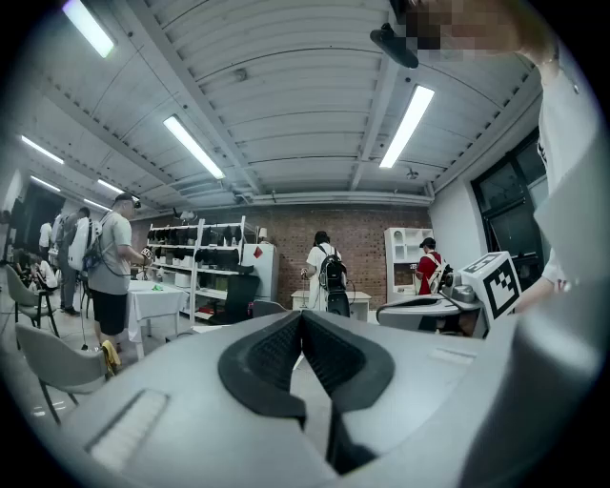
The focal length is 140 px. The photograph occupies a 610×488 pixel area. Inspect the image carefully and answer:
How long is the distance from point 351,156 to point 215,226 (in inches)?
106.67

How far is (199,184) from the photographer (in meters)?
2.558

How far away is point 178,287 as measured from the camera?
2327mm

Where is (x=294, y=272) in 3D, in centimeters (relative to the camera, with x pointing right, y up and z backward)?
(-15.2, -63.5, -280.8)

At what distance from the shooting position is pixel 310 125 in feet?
5.263

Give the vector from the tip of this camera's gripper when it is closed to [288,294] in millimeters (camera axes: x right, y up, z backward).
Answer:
(-271, -1027, -2606)

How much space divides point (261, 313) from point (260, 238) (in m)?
1.626

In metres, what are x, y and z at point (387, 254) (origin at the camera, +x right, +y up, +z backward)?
(1.703, -0.292, -2.596)

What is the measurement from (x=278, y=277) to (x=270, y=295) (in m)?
0.691

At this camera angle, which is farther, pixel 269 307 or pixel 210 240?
pixel 210 240

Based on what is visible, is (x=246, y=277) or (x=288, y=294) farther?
(x=288, y=294)

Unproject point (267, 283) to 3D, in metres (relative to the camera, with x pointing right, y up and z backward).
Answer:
(-0.543, -0.687, -2.186)

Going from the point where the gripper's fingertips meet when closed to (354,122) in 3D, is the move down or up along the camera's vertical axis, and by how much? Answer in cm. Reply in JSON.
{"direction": "up", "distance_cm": 158.3}

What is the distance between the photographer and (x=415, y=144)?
5.333 feet

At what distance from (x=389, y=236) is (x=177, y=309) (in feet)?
11.401

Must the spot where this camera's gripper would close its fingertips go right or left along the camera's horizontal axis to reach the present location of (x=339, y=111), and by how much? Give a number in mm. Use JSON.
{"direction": "right", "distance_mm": 454}

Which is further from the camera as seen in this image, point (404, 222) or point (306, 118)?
point (404, 222)

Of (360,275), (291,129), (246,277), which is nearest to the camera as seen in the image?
(291,129)

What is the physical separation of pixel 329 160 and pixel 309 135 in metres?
0.568

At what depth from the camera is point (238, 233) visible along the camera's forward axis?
2362 mm

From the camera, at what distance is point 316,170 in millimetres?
2537

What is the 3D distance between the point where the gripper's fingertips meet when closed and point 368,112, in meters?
2.180

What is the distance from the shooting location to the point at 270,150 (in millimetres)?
2066

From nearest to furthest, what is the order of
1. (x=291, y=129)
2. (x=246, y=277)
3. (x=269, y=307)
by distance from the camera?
(x=269, y=307), (x=291, y=129), (x=246, y=277)

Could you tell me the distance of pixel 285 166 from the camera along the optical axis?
96.20 inches

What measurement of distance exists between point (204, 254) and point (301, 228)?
1.983 meters

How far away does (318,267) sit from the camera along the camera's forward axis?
175.6cm
